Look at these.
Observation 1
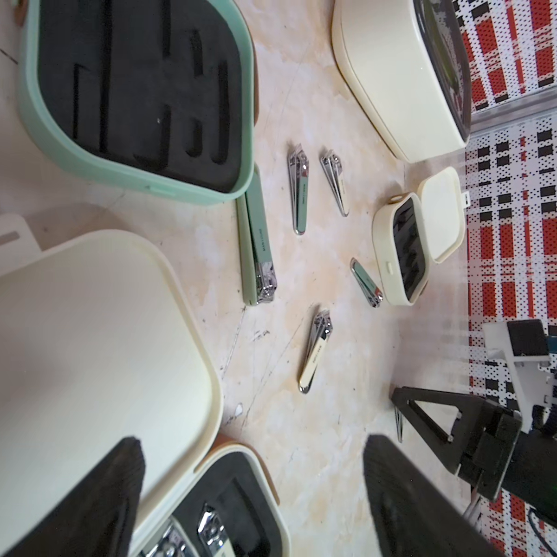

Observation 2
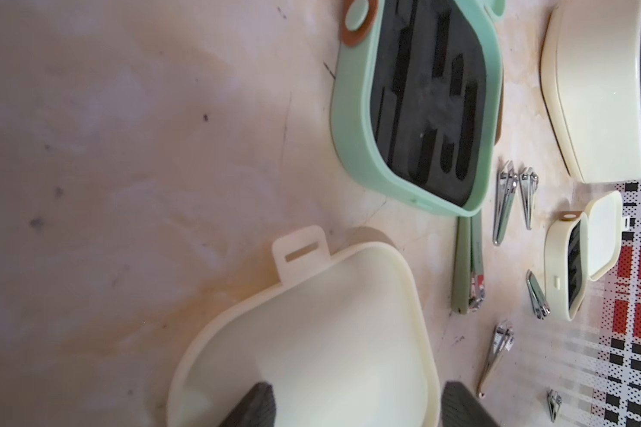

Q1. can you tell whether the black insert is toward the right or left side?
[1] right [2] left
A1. [1]

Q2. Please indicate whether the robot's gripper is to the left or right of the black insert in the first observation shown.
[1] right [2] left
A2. [1]

